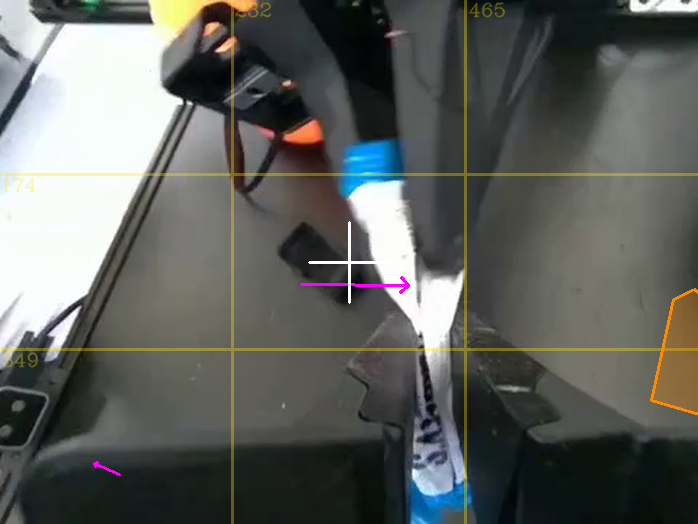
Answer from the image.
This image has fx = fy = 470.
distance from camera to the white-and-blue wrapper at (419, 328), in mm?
98 millimeters

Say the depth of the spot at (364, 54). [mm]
129 millimeters

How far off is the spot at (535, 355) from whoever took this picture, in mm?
307 millimeters

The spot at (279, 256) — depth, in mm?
391 millimeters

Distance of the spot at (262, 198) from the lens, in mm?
417 millimeters

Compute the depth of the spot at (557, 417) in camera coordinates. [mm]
60 millimeters

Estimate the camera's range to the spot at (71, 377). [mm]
405 millimeters

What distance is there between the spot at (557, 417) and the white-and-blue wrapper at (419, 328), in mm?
41 millimeters

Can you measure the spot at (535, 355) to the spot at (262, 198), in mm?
256 millimeters

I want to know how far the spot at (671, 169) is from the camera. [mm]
326 millimeters

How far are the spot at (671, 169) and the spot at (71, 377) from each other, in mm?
495 millimeters

